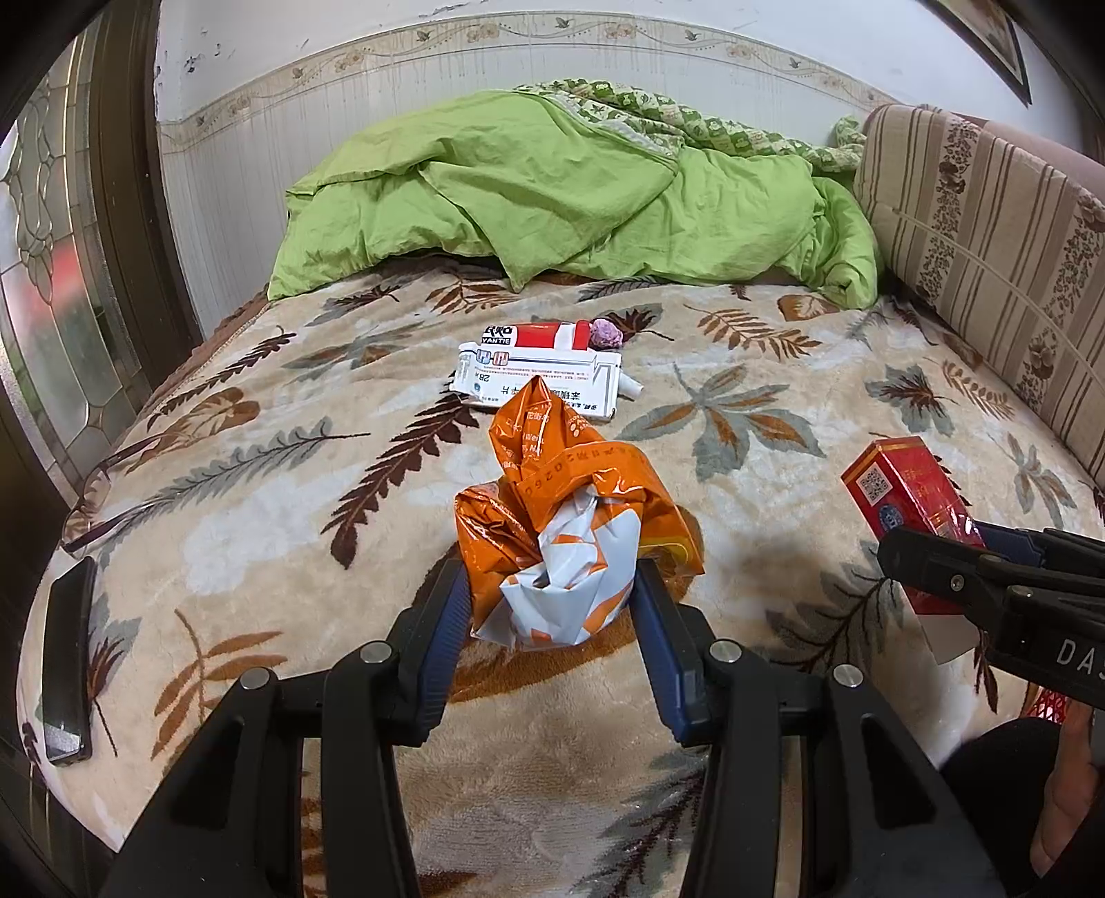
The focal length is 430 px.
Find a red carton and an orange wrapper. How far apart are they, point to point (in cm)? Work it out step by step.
Red carton: pixel (896, 481), depth ≈ 11.3 cm
Orange wrapper: pixel (550, 550), depth ≈ 9.7 cm
Gap across the image ≈ 12.3 cm
Depth gap = 11.3 - 9.7 = 1.6 cm
Distance = √(gap across the image² + depth gap²) = √(12.3² + 1.6²) = 12.4 cm
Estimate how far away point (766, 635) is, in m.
0.16
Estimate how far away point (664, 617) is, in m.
0.09
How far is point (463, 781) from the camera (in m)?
0.12
